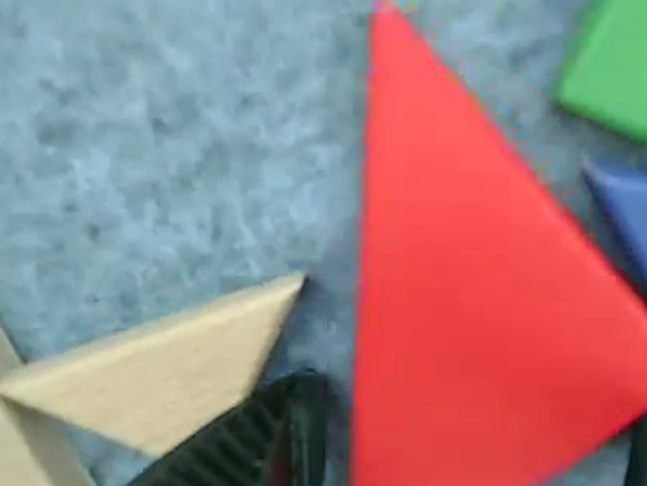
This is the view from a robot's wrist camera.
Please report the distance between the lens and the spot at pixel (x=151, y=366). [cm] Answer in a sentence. The spot at pixel (x=151, y=366) has a depth from the camera of 10.7 centimeters.
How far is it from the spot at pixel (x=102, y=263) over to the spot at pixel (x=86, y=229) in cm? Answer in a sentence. Going straight from the spot at pixel (x=102, y=263) to the spot at pixel (x=86, y=229) covers 0.6 centimeters.
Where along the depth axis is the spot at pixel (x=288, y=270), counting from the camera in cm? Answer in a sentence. The estimated depth of the spot at pixel (x=288, y=270) from the camera is 11.0 centimeters.
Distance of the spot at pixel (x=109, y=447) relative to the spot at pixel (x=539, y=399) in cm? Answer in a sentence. The Euclidean distance from the spot at pixel (x=539, y=399) to the spot at pixel (x=109, y=447) measures 7.0 centimeters.
